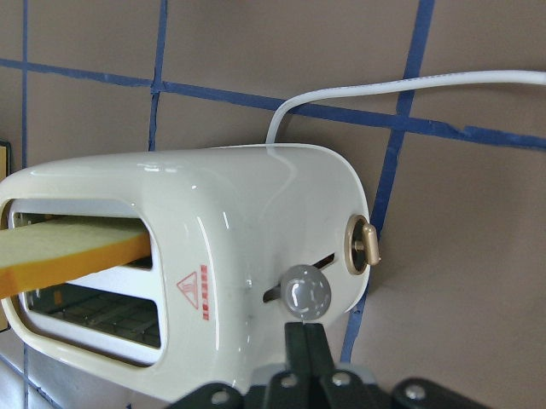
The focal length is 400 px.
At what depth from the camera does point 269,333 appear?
7.00 inches

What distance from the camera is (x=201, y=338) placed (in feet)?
0.577

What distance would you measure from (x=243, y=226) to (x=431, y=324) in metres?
0.183

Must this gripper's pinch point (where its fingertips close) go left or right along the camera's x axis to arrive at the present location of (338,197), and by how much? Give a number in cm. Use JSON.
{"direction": "right", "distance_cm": 2.8}

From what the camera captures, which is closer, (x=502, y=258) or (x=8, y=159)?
(x=502, y=258)

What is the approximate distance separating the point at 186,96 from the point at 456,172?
0.246 metres

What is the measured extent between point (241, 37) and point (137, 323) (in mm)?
240

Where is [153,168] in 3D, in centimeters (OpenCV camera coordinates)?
(-5.7, -1.7, 18.7)

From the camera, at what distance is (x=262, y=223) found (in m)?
0.181

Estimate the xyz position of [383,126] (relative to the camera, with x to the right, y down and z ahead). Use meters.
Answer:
(0.077, -0.056, 0.282)

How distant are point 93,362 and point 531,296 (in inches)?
10.53

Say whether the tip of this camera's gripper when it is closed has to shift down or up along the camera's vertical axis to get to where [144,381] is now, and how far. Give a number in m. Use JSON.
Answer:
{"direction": "down", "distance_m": 0.033}

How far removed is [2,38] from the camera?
0.528 metres

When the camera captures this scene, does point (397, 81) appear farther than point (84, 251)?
Yes

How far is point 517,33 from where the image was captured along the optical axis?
0.770ft

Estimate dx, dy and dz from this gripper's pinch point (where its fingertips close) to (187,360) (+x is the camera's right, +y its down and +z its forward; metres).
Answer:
(-0.052, 0.015, 0.023)

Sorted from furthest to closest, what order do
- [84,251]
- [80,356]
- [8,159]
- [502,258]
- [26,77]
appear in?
[8,159], [26,77], [502,258], [80,356], [84,251]

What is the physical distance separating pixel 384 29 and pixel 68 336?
0.944 ft

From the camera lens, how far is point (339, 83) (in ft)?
0.969

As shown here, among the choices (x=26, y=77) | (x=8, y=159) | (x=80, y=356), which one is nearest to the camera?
(x=80, y=356)

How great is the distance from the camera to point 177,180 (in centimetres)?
17.9

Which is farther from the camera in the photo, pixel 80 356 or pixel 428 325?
pixel 428 325

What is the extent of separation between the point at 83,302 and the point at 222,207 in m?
0.168

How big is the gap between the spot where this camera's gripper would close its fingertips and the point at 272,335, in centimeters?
2.3

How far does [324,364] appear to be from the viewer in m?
0.125

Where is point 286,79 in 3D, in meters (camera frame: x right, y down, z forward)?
(0.009, -0.100, 0.318)

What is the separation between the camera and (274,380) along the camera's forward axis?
0.376 ft
